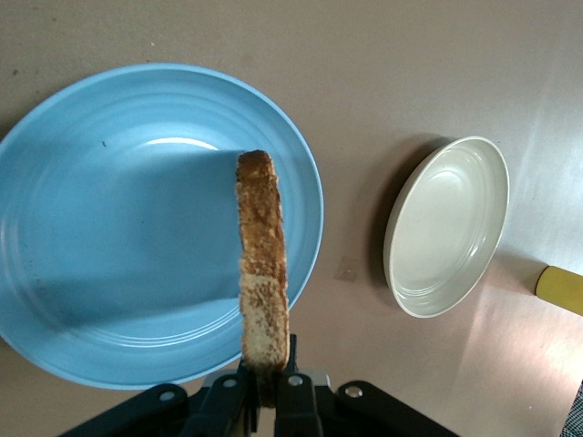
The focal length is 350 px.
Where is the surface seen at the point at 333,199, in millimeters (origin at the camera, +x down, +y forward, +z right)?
(-19, 301, 34)

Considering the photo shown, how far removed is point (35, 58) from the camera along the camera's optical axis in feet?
0.561

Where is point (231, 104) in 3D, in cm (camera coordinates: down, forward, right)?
(-7.2, 21.5, -3.8)

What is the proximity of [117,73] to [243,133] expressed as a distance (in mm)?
84

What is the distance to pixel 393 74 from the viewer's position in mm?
298

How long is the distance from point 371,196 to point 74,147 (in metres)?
0.235

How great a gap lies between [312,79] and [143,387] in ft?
0.783

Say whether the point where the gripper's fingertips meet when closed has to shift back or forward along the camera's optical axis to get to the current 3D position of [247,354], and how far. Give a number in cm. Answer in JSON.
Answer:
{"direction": "back", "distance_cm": 3.4}

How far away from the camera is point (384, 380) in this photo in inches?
16.86

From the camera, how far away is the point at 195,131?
0.217 meters

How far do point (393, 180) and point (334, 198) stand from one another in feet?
0.237

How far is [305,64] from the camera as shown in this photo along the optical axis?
0.823 ft

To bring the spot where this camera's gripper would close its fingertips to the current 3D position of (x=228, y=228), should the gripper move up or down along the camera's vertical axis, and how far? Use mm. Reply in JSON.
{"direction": "up", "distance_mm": 58}

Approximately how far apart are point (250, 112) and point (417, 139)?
0.614 feet

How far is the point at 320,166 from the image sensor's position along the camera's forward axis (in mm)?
284

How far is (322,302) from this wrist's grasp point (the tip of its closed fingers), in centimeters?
17.0

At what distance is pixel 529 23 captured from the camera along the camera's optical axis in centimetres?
38.4

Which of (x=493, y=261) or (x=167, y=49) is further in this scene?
(x=493, y=261)

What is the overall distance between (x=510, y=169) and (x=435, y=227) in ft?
0.508

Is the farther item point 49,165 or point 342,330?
point 342,330

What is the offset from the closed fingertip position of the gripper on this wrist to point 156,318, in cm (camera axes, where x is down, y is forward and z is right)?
(0.2, 7.2, -8.2)

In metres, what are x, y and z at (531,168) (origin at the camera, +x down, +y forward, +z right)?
(-0.074, 0.483, 0.327)

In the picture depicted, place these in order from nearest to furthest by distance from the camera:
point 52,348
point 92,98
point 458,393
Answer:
point 92,98 → point 52,348 → point 458,393

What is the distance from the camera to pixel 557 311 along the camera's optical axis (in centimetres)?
72.8

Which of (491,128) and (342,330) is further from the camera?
(491,128)

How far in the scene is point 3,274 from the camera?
174 millimetres

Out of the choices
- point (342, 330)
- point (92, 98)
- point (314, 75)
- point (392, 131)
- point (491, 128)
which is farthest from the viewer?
point (491, 128)
